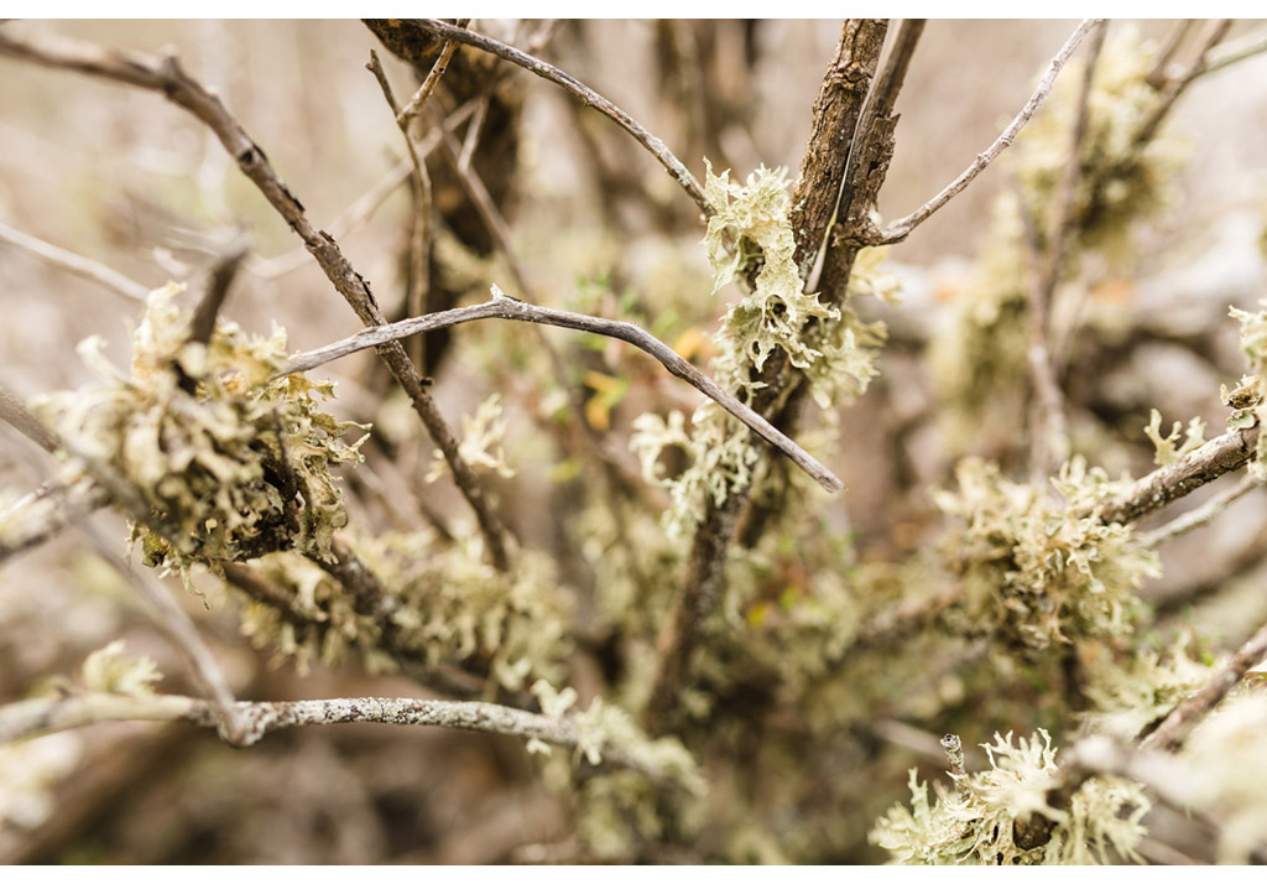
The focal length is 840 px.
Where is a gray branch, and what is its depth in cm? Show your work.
Location: (577, 323)
Endpoints: (292, 358), (843, 483)
Span in the image = √((843 − 292)² + (483 − 358)²) = 565 px
Actual span ≈ 11.6 cm
Distance = focal length × actual span ÷ span in the image = 840 × 11.6 ÷ 565 = 17.2 cm
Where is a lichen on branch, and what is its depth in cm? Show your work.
Location: (209, 440)
Endpoints: (81, 354), (344, 524)
Span in the image = √((344 − 81)² + (524 − 354)²) = 313 px
Actual span ≈ 5.9 cm
Distance = focal length × actual span ÷ span in the image = 840 × 5.9 ÷ 313 = 15.8 cm
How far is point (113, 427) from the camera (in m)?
0.15
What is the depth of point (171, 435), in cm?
15.3
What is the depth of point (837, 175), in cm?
17.5
